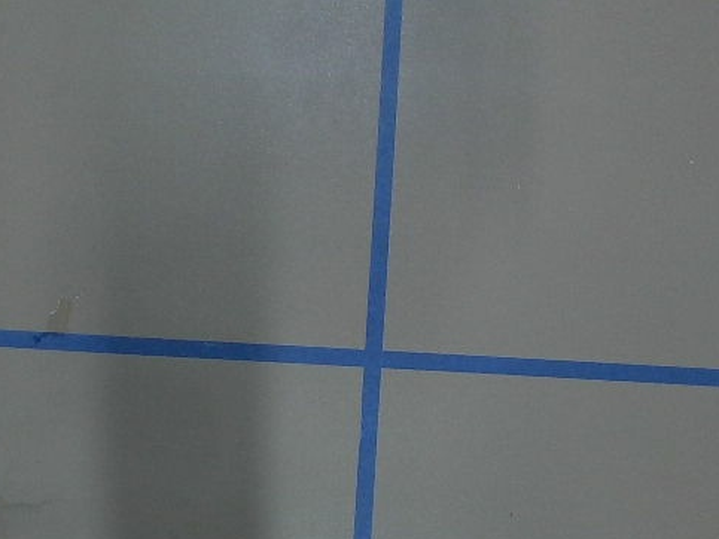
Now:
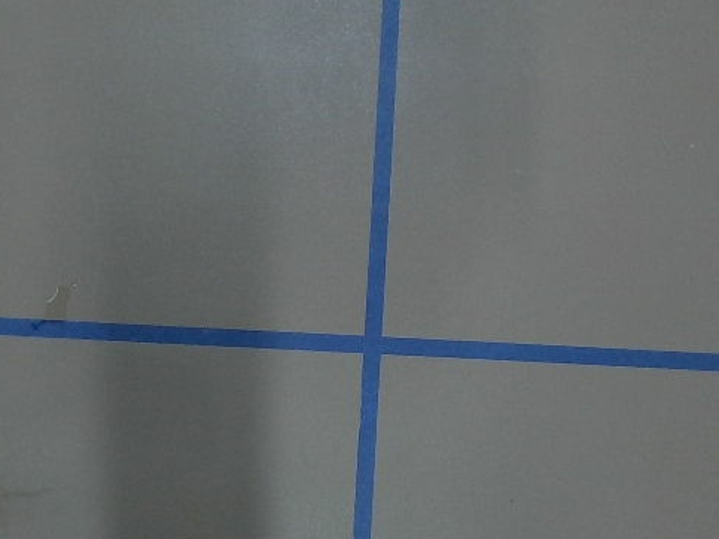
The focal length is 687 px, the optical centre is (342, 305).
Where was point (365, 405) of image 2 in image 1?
[365, 419]
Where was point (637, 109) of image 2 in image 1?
[638, 124]
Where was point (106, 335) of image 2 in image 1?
[107, 348]
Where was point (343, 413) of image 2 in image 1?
[343, 426]
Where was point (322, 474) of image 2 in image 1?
[322, 487]
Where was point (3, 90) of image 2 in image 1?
[6, 103]
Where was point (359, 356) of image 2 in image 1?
[360, 370]
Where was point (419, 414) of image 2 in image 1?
[419, 428]
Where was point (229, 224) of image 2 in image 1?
[231, 237]
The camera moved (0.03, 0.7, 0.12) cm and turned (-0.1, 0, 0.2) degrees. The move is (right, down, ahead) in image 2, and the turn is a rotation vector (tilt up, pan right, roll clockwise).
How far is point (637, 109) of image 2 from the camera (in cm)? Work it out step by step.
Match in image 1: (638, 124)
Lens distortion: small
With the camera's turn undone = (638, 124) rotated by (0.1, 0, -0.2) degrees = (638, 122)
Disparity in y = 122 - 109 = 13 px
Pixels from centre = 122 - 305 = -183 px
Depth = (focal length * move down - pixels from centre * move ahead) / disparity = (687 * 0.7 - (-183) * 0.12) / 13 = (480.9 - (-21.96)) / 13 = 502.86 / 13 = 38.7 cm
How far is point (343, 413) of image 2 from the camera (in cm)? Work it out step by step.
Match in image 1: (343, 426)
Lens distortion: small
With the camera's turn undone = (343, 426) rotated by (0.1, 0, -0.2) degrees = (343, 425)
Disparity in y = 425 - 413 = 12 px
Pixels from centre = 425 - 305 = 120 px
Depth = (focal length * move down - pixels from centre * move ahead) / disparity = (687 * 0.7 - 120 * 0.12) / 12 = (480.9 - 14.4) / 12 = 466.5 / 12 = 38.9 cm
